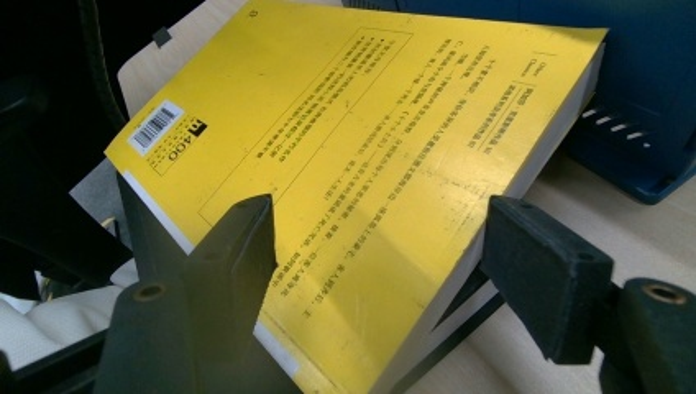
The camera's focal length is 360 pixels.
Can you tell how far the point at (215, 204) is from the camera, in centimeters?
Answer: I'd say 16.1 cm.
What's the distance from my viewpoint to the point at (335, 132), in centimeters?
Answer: 15.4 cm or so.
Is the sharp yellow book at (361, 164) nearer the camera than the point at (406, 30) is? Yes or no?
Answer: Yes.
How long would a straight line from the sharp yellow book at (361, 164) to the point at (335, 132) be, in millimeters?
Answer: Looks like 23 mm.
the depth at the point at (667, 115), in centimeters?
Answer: The camera is 12.0 cm from the point at (667, 115).
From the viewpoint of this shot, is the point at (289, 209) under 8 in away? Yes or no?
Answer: Yes.
